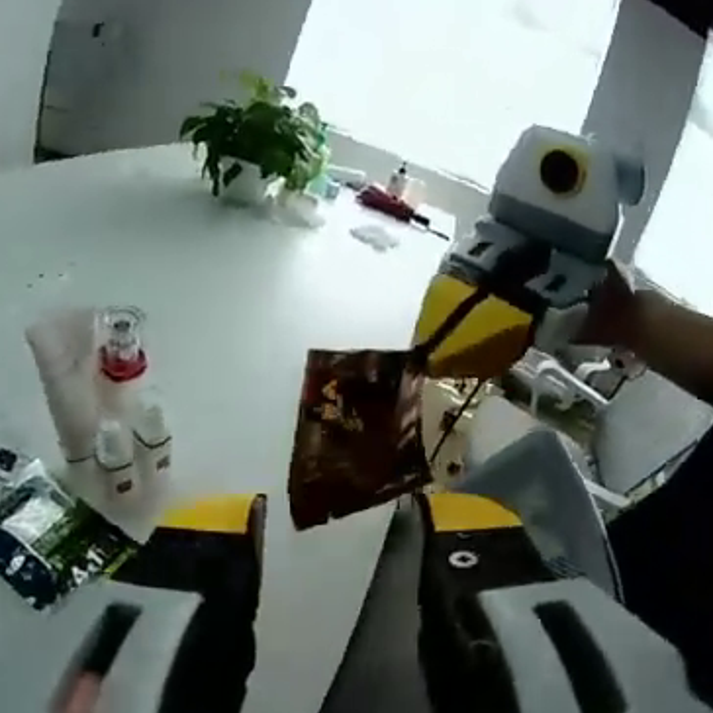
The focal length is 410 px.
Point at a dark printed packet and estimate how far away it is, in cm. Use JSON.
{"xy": [357, 453], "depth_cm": 11.9}
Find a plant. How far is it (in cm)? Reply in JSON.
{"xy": [271, 134], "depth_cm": 95.7}
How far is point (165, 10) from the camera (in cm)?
224.8
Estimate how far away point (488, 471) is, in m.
0.347
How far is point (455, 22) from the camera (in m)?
1.918
